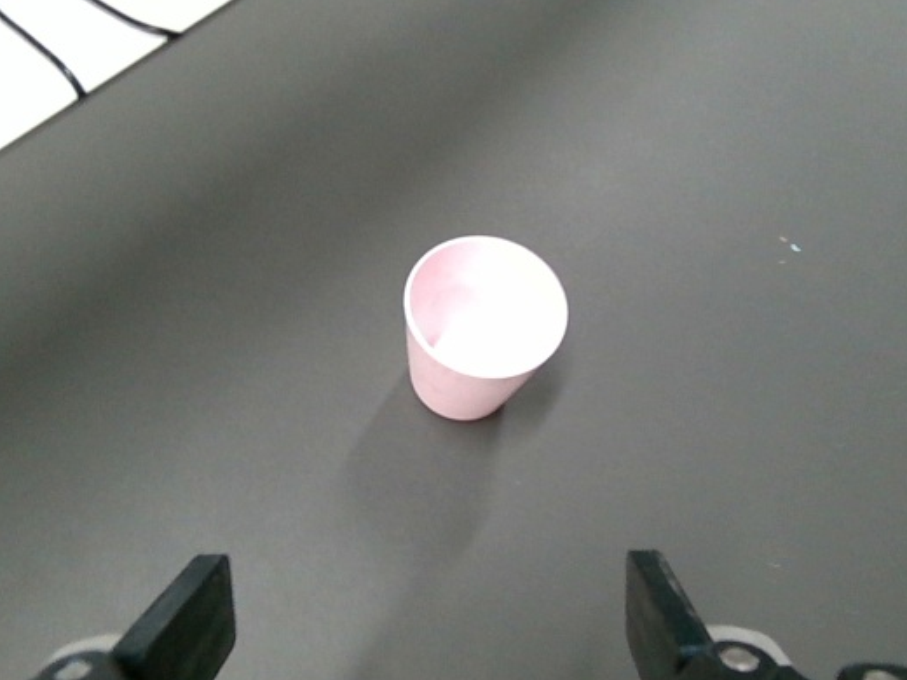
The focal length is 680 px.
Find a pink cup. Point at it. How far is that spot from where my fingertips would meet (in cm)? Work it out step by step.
Where the fingertips would meet: pixel (432, 597), depth ≈ 16.4 cm
Pink cup: pixel (485, 330), depth ≈ 37.1 cm
Ahead = object depth − fingertip depth = 37.1 − 16.4 = 20.7 cm
Right of the fingertips ≈ 1.6 cm
Down from the fingertips ≈ -6.9 cm
Distance = √(ahead² + right² + down²) = √(20.7² + 1.6² + (-6.9)²) = 21.9 cm
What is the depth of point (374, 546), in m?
0.331
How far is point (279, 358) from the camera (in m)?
0.369
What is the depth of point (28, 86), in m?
0.430
